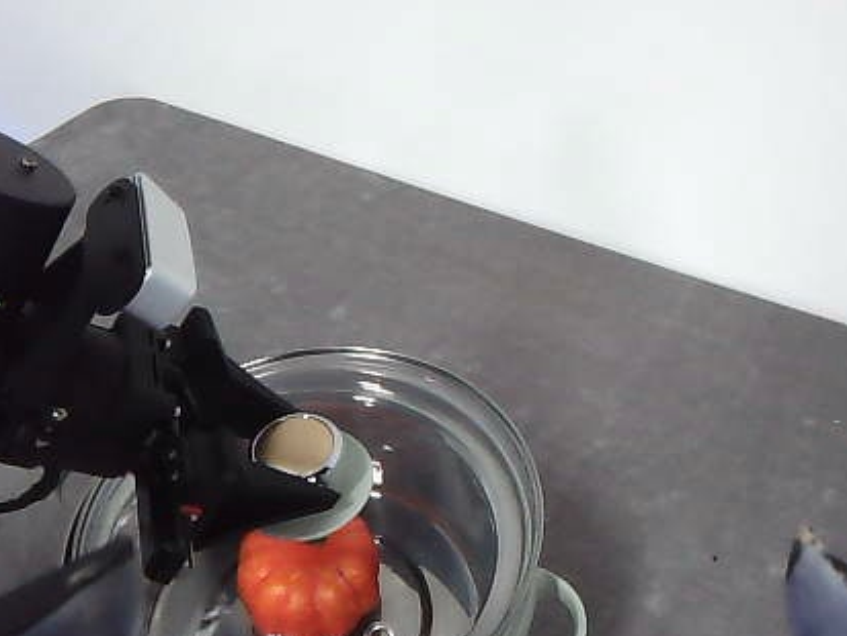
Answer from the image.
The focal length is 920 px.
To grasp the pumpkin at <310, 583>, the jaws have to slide left.
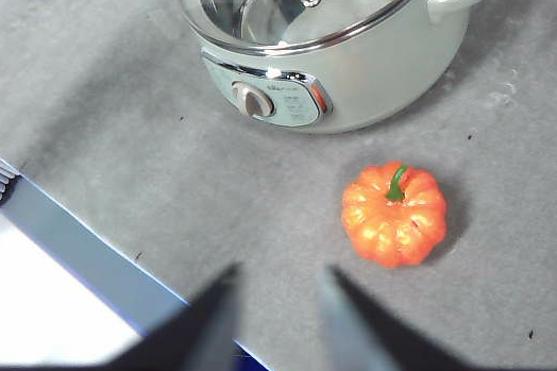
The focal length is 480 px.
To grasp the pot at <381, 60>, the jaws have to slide right.
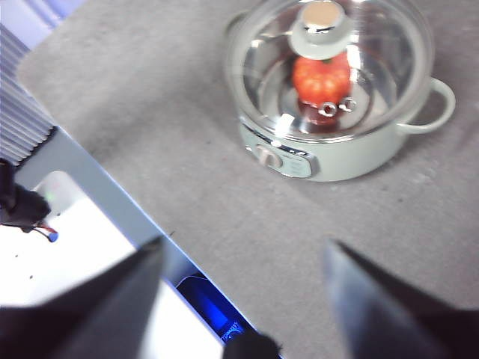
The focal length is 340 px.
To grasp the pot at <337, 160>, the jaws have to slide right.
